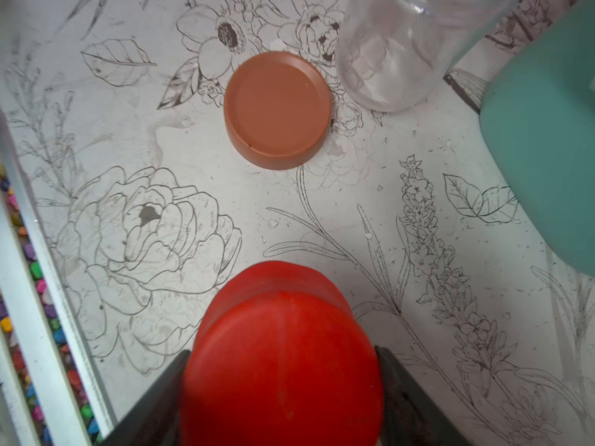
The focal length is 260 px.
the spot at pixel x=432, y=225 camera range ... 21.6 centimetres
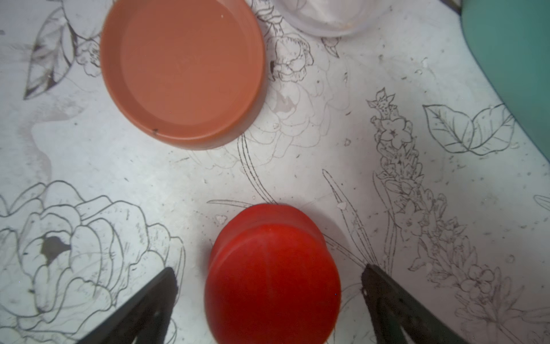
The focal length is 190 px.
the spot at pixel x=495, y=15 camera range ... 10.6 centimetres
